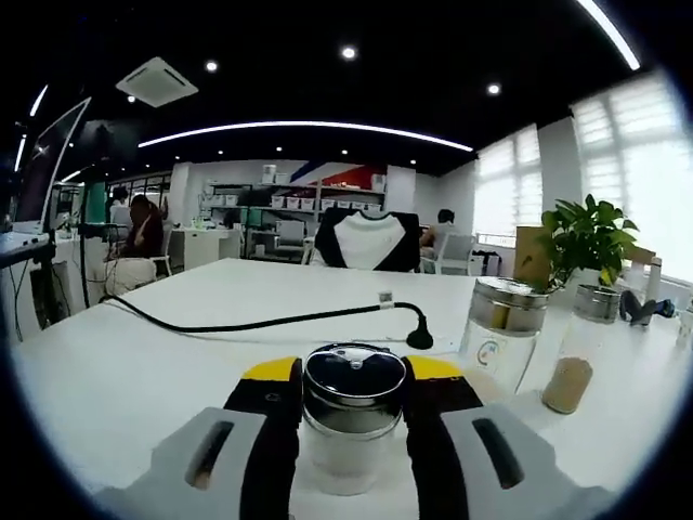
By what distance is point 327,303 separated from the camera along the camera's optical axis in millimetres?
441

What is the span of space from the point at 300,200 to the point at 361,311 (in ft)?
15.695

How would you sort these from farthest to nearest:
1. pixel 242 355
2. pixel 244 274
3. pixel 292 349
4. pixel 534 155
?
pixel 534 155, pixel 244 274, pixel 292 349, pixel 242 355

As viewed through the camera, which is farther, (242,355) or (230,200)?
(230,200)

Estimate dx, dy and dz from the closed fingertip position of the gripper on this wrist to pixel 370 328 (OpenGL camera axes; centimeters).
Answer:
(2.9, -5.8, -21.7)

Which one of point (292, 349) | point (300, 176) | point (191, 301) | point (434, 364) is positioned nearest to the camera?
point (434, 364)

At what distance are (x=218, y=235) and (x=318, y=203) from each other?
237.0 cm

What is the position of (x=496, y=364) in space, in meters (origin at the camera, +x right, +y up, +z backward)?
(0.090, -0.067, -0.112)

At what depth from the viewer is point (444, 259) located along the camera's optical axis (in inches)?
88.12

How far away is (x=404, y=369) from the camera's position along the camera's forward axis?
0.308ft

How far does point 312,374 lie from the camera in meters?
0.092

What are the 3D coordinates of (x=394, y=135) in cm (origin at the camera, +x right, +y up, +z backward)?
(80.8, 242.7, -400.2)

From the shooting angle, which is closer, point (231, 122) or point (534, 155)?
point (534, 155)

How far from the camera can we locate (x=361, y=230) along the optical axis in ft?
3.364

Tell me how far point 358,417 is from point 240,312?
31.8 centimetres

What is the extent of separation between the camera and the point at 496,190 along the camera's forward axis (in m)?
3.011

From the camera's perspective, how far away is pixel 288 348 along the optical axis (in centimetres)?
25.5

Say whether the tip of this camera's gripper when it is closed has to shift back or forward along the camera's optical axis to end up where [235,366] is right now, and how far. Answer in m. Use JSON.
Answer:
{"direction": "forward", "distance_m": 0.071}

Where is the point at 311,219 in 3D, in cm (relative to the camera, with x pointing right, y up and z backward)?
(-91.8, 84.6, -481.0)

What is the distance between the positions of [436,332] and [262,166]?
5423 millimetres

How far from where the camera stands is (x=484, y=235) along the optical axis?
333.2cm

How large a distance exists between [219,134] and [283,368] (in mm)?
5313

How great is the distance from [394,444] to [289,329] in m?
0.222

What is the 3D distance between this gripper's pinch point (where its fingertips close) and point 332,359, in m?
0.022

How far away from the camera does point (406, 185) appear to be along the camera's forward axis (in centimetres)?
483.4

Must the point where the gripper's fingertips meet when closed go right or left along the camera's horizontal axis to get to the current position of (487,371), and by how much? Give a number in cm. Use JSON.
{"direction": "right", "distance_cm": 8.9}

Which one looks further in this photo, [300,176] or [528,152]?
[300,176]
